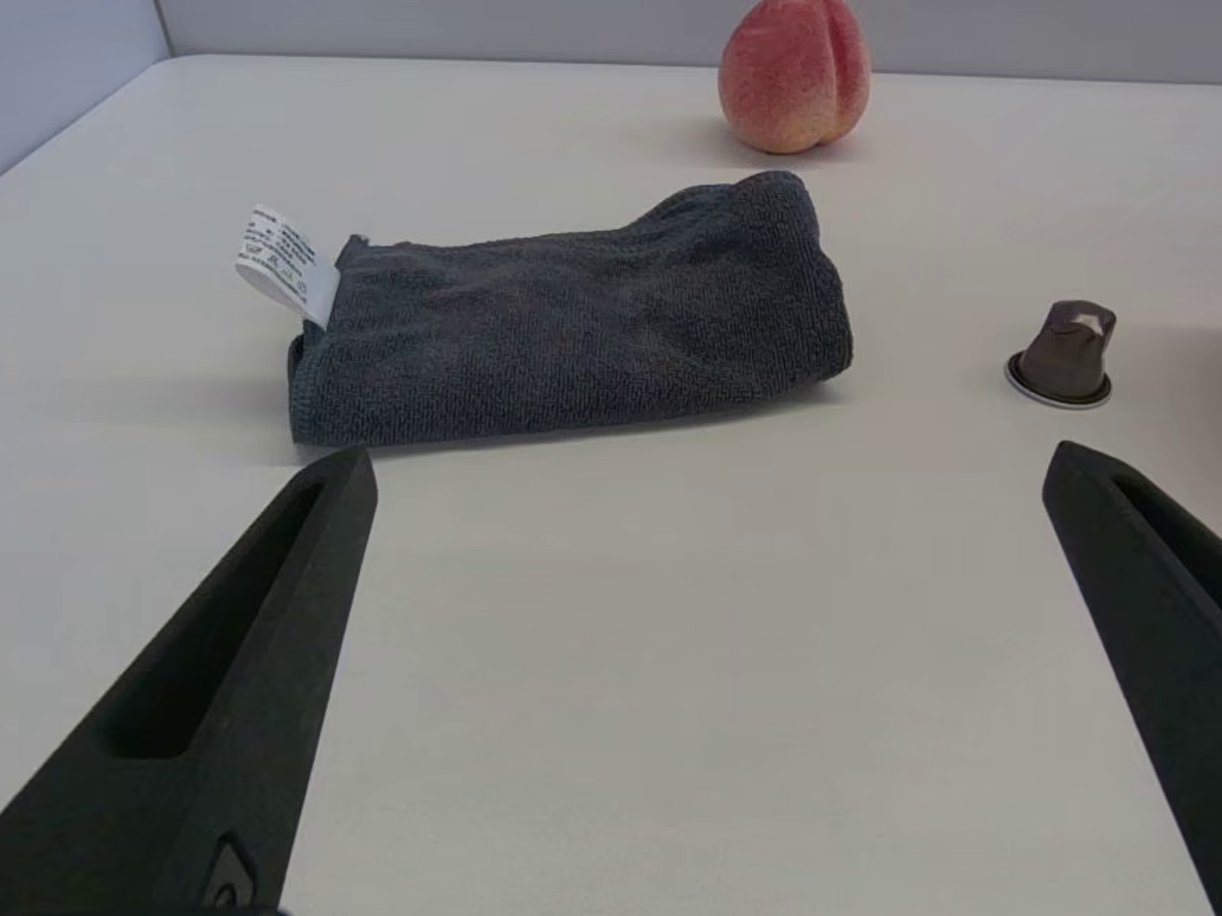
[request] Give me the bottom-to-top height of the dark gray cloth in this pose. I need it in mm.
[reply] 47
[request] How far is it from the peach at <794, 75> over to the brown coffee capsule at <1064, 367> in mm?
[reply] 222
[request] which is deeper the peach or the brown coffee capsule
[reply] peach
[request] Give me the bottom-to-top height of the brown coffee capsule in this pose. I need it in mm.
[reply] 26
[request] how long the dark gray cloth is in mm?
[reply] 180
